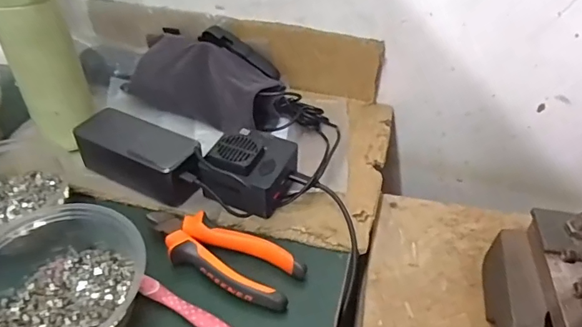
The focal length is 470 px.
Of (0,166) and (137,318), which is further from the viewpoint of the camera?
(0,166)

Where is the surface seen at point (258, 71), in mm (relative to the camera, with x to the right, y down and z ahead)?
(-37, -107, 545)

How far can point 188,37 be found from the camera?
1.843 ft

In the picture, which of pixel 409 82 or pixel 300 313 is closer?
pixel 300 313

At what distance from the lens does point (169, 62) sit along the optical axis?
1.781 feet

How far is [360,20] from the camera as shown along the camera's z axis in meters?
0.53

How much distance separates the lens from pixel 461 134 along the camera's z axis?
599 millimetres

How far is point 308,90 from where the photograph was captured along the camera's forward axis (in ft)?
1.97

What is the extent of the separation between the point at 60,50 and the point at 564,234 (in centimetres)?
47.4

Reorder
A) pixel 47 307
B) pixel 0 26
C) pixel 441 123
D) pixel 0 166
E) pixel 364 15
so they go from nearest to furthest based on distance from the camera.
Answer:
1. pixel 47 307
2. pixel 0 26
3. pixel 0 166
4. pixel 364 15
5. pixel 441 123

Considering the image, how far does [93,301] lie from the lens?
15.02 inches

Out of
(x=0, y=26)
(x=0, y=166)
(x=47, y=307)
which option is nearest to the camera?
(x=47, y=307)

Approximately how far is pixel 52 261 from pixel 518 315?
0.38 m

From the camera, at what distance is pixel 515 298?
0.36 m

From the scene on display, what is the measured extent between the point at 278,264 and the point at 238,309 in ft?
0.17

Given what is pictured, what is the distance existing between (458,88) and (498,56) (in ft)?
0.19

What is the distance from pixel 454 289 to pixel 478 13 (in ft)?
0.93

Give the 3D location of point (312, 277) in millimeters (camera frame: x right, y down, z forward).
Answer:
(19, 102, 419)

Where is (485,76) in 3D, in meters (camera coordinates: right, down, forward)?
(0.223, -0.100, 0.539)

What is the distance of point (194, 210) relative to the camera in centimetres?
45.4

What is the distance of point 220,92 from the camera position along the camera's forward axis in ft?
1.73

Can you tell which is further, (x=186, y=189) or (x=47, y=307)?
(x=186, y=189)

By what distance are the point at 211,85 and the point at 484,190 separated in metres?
0.39
